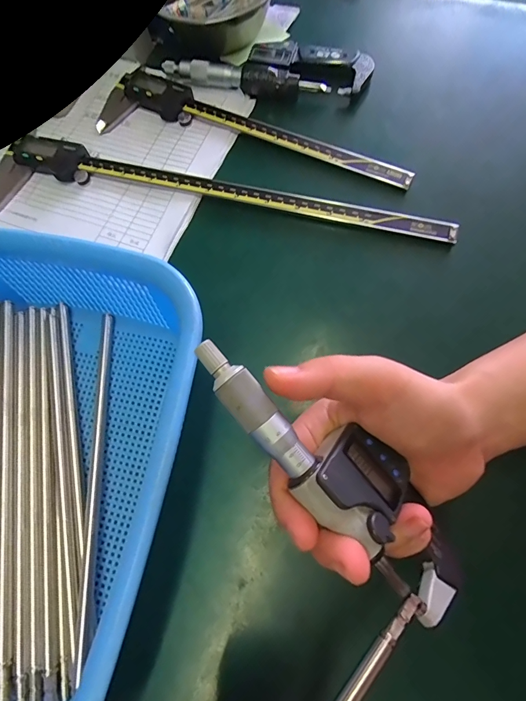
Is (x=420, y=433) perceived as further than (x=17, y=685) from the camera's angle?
No

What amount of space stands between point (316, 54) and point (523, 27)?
188mm

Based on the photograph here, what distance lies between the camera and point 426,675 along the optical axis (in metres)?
0.272

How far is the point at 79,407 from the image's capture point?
26.4cm

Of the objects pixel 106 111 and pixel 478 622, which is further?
pixel 106 111

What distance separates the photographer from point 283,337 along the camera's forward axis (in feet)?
0.942

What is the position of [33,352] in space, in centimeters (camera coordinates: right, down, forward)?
(-16.1, 0.1, 26.6)

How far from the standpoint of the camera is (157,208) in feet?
1.028

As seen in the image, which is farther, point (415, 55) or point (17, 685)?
point (415, 55)

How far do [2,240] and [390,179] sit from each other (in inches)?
10.93

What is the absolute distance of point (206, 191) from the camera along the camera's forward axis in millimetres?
309

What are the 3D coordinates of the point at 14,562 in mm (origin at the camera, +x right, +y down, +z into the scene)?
(-147, 125, 223)

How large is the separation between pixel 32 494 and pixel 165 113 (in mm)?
320

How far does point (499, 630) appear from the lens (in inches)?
10.82

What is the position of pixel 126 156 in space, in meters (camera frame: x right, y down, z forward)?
(-0.119, -0.170, 0.331)

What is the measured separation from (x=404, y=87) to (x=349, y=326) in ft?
0.752

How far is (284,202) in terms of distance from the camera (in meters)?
0.301

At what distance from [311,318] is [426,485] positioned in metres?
0.141

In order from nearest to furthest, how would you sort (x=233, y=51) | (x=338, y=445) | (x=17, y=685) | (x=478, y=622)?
(x=338, y=445) → (x=17, y=685) → (x=478, y=622) → (x=233, y=51)

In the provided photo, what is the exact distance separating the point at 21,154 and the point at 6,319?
15.5 cm

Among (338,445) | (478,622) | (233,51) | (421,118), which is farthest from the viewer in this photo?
(233,51)

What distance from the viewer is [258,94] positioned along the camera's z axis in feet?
1.106

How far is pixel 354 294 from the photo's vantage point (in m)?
0.287
